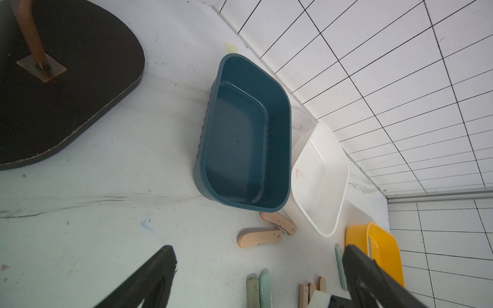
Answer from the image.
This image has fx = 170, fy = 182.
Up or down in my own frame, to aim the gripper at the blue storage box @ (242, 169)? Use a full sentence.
To aim directly at the blue storage box @ (242, 169), the end effector must shift, in its own frame, down.
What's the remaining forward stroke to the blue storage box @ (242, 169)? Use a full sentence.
The remaining forward travel before the fingers are even with the blue storage box @ (242, 169) is 21.6 centimeters.
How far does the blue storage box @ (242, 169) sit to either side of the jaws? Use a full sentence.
Seen from the wrist camera, the blue storage box @ (242, 169) is offset from the fingertips by 2.4 centimeters left.
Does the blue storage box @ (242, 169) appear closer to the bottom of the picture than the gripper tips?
No.
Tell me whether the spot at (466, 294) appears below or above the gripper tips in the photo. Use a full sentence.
The spot at (466, 294) appears below the gripper tips in the photo.
